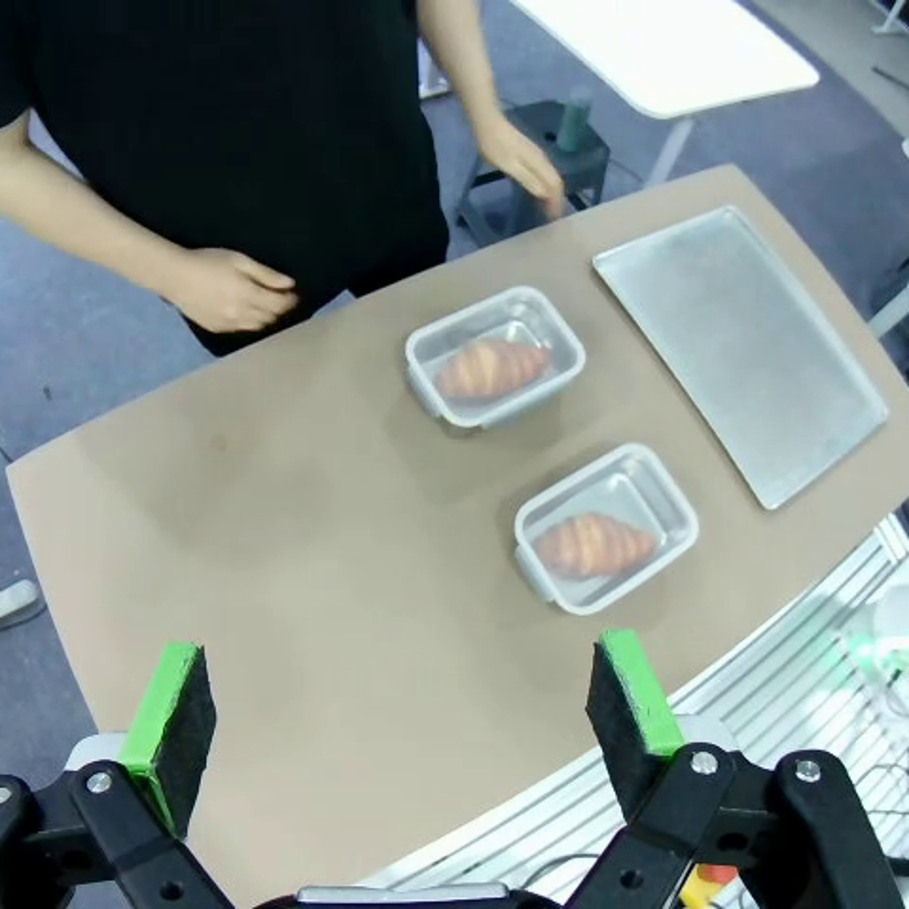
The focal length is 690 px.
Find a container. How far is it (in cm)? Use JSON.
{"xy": [625, 487], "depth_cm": 77.3}
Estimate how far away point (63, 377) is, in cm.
177.1
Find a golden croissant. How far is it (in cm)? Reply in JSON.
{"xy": [584, 548], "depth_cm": 71.1}
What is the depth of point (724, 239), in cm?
92.8
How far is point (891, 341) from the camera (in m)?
1.967
